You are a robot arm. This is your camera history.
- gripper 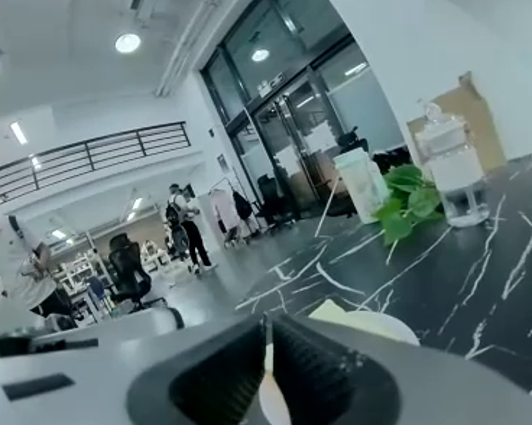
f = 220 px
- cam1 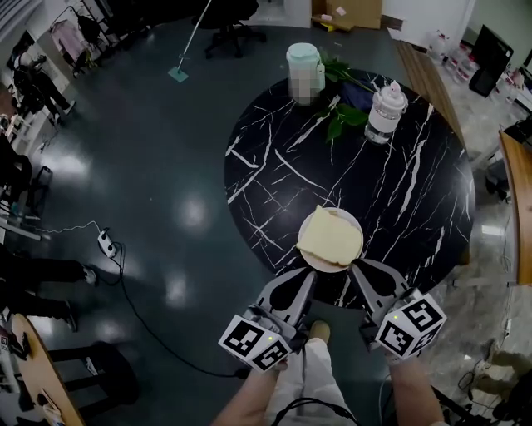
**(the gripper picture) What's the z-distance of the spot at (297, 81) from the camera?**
Roughly 3.54 m

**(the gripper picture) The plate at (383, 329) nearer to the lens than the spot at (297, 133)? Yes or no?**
Yes

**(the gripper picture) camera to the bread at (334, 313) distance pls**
Roughly 0.26 m

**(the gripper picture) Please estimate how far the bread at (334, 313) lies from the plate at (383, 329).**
Roughly 0.08 m

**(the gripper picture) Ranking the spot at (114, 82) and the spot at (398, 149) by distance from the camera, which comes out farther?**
The spot at (114, 82)

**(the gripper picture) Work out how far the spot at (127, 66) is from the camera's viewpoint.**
Roughly 4.48 m

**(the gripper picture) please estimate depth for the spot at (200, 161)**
Roughly 5.68 m

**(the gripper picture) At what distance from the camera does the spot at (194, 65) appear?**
Roughly 4.67 m

